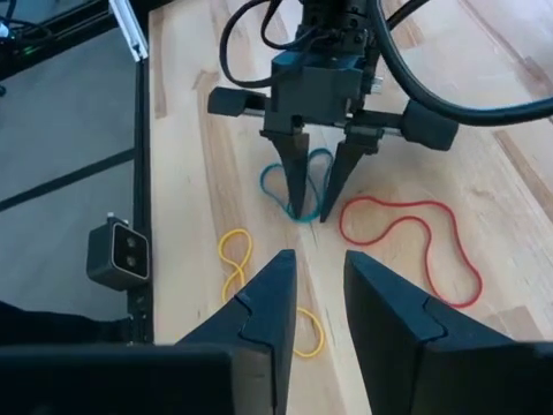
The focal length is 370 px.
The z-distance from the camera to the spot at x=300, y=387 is 0.261 m.
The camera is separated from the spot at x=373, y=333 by 0.081 m.
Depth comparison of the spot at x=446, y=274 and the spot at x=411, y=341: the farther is the spot at x=446, y=274.
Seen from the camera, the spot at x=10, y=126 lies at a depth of 2.113 m.
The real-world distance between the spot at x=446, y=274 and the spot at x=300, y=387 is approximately 0.131 m.
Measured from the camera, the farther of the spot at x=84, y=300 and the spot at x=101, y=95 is the spot at x=101, y=95.
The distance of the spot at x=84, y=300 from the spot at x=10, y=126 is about 1.328 m.
